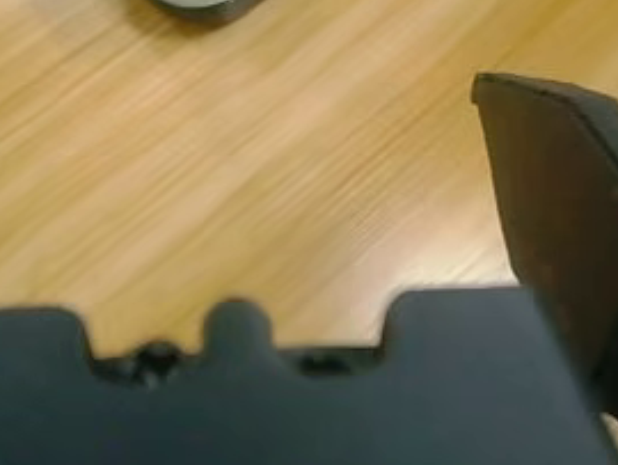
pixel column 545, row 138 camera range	11 centimeters
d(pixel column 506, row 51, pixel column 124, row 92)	20 centimeters
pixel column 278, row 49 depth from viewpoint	34 centimeters
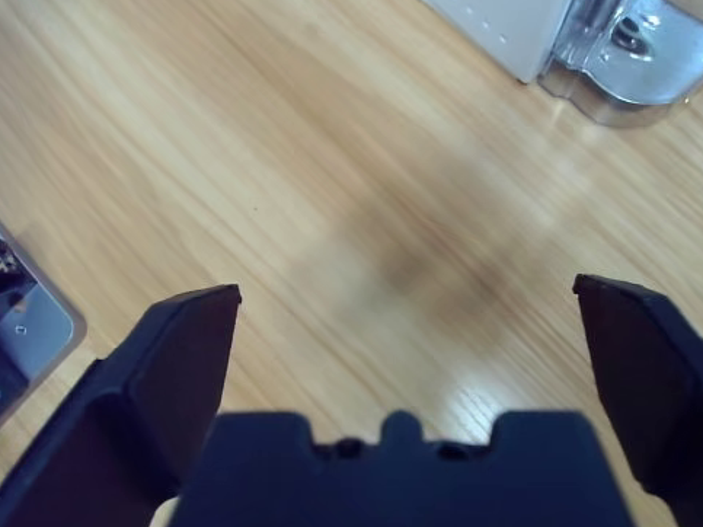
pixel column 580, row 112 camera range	23 centimeters
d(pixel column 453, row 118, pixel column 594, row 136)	8 centimeters
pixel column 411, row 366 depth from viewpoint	23 centimeters
